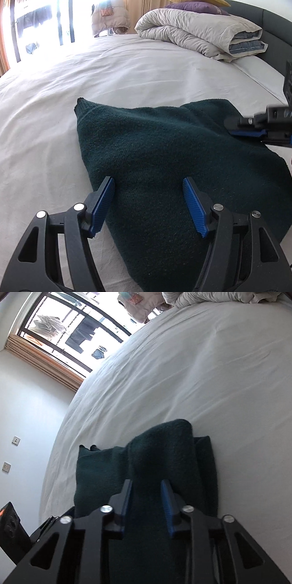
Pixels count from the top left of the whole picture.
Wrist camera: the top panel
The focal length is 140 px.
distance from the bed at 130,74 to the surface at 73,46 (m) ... 0.833
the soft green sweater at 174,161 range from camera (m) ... 0.135
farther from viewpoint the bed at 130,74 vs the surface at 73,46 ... surface at 73,46
